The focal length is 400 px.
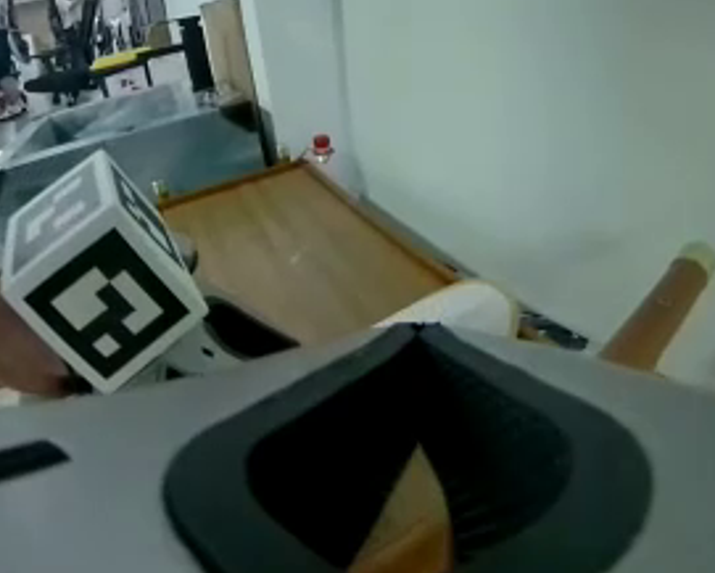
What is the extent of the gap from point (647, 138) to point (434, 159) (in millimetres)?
357

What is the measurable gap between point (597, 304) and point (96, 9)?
12.368 feet

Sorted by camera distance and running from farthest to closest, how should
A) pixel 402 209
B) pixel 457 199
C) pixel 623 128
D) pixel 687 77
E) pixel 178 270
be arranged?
pixel 402 209
pixel 457 199
pixel 623 128
pixel 687 77
pixel 178 270

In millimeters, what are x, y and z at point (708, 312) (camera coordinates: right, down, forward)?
(378, 60, 363)

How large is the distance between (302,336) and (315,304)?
0.046 meters

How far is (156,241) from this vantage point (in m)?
0.182

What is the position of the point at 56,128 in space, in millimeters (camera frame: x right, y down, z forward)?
(-823, -351, 910)

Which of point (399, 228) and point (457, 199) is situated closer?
point (457, 199)

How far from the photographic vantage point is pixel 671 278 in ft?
0.730

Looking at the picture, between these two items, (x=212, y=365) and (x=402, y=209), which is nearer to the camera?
(x=212, y=365)

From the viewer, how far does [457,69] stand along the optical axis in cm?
48.0

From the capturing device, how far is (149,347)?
0.182 m

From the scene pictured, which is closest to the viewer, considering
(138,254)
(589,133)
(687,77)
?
(138,254)

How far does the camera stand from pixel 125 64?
6.573ft

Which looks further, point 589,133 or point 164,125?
point 164,125

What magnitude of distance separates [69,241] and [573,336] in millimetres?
600

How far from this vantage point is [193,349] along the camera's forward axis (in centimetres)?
22.3

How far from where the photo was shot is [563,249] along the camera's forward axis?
49.7cm

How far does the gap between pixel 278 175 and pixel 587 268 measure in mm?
548

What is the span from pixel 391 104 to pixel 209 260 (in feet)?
1.295

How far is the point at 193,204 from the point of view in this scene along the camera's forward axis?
68.3 cm

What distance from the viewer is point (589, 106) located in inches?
13.88

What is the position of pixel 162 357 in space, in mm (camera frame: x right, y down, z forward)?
(-95, 39, 202)
